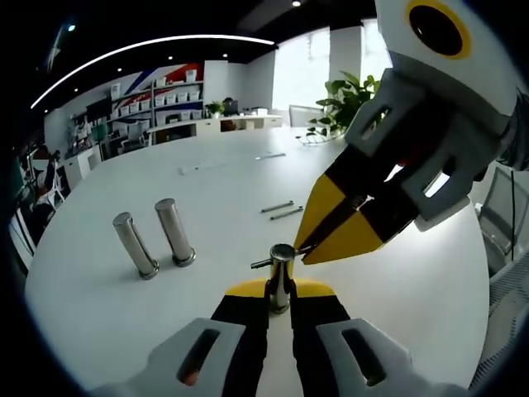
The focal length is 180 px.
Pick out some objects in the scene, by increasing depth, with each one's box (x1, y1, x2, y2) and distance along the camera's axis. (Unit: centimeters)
- green potted plant: [307, 71, 379, 137]; 63.1 cm
- gray mesh chair: [289, 105, 324, 127]; 153.0 cm
- green potted plant: [206, 102, 225, 118]; 272.6 cm
- white storage bin: [141, 99, 150, 111]; 316.3 cm
- white storage bin: [155, 95, 165, 107]; 334.1 cm
- white storage bin: [186, 69, 197, 83]; 354.3 cm
- white storage bin: [178, 92, 188, 103]; 365.9 cm
- white storage bin: [189, 91, 200, 101]; 385.5 cm
- white storage bin: [180, 111, 191, 121]; 394.4 cm
- white storage bin: [192, 110, 203, 120]; 411.6 cm

